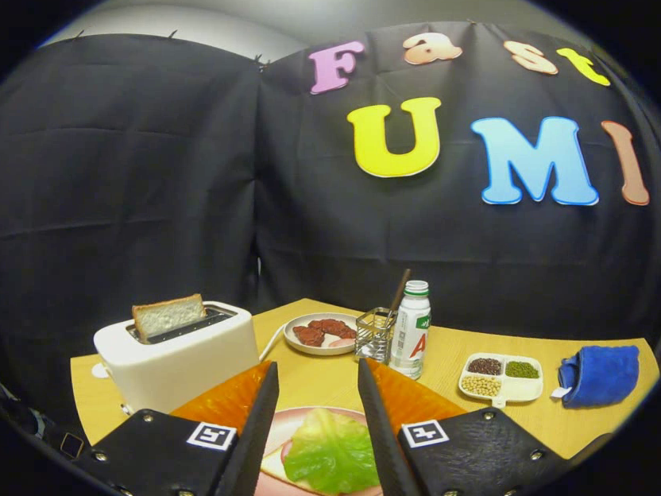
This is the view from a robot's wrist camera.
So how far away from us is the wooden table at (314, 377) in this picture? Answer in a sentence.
The depth is 15.2 inches.

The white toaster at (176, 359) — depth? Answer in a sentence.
The depth is 7.8 inches.

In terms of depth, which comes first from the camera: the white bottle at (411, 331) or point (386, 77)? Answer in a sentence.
The white bottle at (411, 331) is nearer.

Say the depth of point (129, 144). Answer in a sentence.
Point (129, 144) sits about 22.5 inches away.

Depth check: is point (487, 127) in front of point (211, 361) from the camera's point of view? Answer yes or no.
no

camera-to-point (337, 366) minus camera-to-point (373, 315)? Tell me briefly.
-3.7 inches, approximately.

